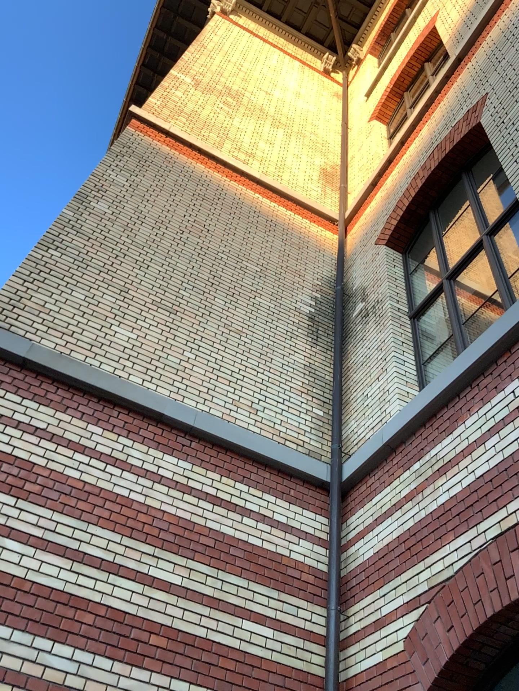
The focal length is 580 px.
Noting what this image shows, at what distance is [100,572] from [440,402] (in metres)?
2.71

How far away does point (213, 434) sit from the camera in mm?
4965

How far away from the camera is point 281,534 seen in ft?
15.4

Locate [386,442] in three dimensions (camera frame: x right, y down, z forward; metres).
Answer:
(1.06, 0.86, 4.78)

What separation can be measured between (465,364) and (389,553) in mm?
1468

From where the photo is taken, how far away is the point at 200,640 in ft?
12.6

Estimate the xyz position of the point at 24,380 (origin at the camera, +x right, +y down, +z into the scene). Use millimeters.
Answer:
(-1854, 330, 4574)

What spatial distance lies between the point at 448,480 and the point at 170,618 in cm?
208

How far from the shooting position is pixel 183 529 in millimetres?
4336

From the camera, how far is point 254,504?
4.76 meters

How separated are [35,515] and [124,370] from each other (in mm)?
1482

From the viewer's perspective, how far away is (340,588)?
4.45 metres

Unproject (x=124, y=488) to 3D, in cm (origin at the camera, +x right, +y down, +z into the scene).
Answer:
(-100, 112, 432)

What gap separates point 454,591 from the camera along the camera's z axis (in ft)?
11.1

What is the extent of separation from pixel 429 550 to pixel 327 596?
3.47ft

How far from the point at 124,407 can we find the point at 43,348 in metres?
0.84

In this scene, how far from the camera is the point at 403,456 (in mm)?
4574

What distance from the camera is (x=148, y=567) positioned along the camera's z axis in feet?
13.2
